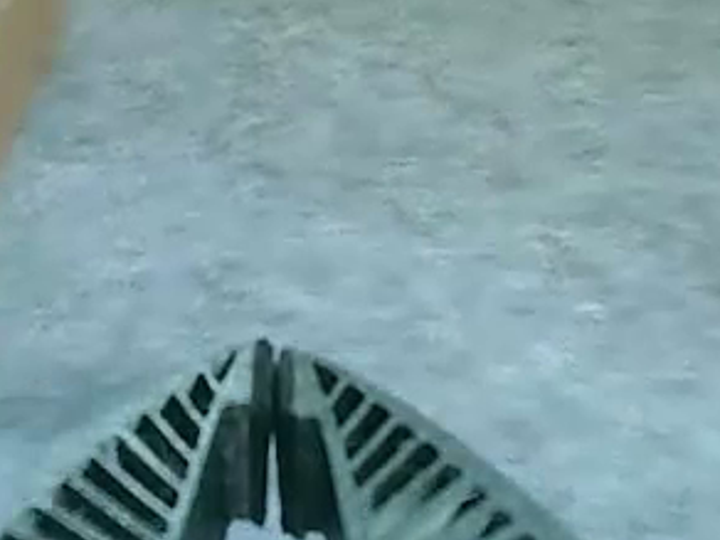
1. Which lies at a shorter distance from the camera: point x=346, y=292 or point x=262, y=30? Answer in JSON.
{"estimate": "point x=346, y=292"}
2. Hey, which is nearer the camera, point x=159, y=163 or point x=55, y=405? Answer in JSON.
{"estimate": "point x=55, y=405"}
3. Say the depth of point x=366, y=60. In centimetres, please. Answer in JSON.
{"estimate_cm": 31.9}
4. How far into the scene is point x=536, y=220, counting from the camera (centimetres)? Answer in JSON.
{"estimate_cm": 27.2}
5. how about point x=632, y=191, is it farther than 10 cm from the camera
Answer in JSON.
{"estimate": true}
